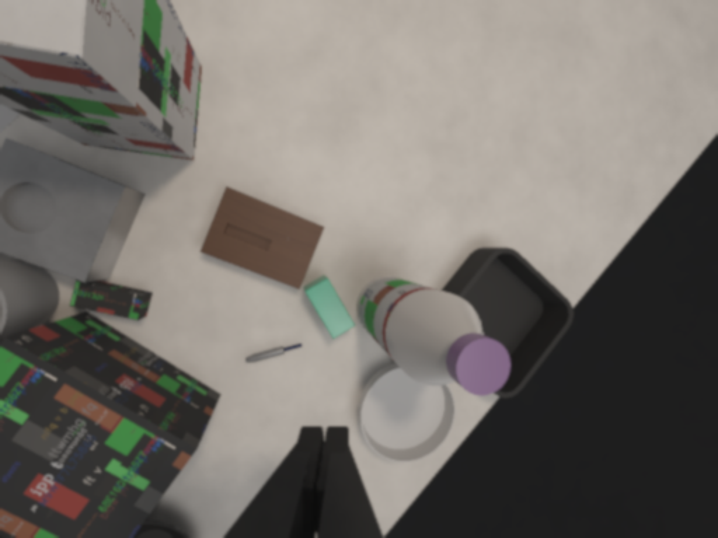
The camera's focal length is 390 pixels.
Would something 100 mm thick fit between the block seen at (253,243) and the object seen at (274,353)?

No.

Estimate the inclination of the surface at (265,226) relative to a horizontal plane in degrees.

1 deg.

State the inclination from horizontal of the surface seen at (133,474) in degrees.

0 deg.

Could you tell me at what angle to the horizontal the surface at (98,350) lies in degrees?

90 deg.

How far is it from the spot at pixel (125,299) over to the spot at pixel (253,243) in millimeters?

115 mm.

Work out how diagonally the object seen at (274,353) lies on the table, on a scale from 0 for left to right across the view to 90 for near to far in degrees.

13 deg.

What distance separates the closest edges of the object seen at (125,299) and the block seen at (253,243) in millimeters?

58 mm.

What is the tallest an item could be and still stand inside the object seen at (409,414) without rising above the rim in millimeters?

18 mm.

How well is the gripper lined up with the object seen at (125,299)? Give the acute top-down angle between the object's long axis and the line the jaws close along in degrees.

15 deg.

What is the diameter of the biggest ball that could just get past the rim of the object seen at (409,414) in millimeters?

93 mm.

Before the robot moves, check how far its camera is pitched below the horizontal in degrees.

79 deg.

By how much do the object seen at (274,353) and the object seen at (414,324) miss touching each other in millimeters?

60 mm.

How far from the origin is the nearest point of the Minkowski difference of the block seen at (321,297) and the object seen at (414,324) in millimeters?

8 mm.

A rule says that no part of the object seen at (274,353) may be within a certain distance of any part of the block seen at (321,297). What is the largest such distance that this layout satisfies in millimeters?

28 mm.

